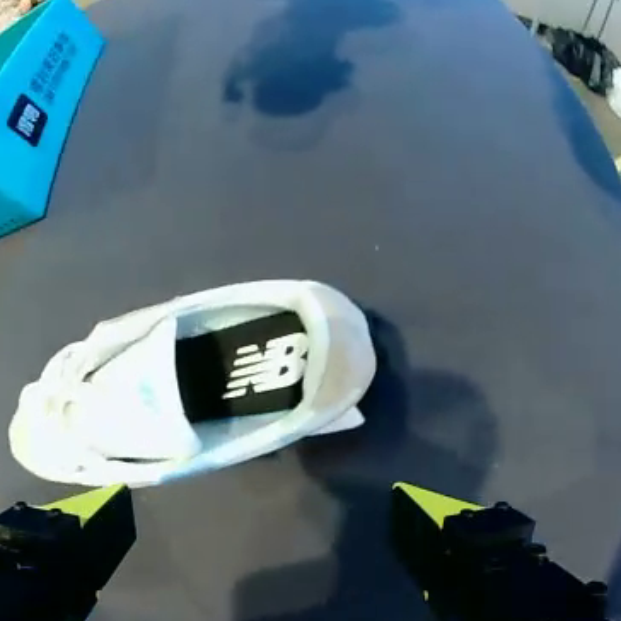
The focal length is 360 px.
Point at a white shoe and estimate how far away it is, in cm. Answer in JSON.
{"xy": [200, 383], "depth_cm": 22.7}
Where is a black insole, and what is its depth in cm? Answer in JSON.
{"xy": [249, 362], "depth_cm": 21.9}
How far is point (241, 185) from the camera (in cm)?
28.4
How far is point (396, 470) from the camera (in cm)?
23.0
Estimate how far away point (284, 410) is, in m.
0.209
